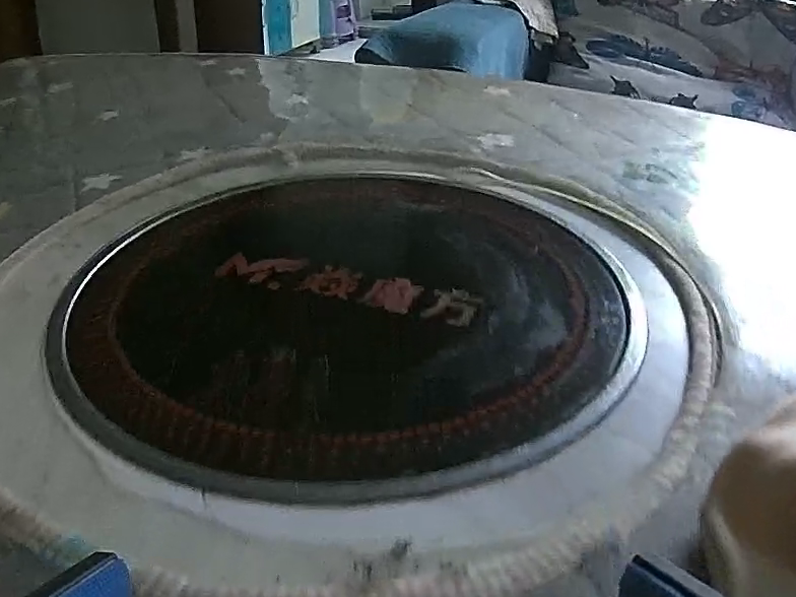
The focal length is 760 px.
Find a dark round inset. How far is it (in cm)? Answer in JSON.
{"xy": [348, 337], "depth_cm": 27.0}
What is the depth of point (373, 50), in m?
1.238
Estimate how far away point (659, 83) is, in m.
1.445
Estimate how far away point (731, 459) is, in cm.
18.4
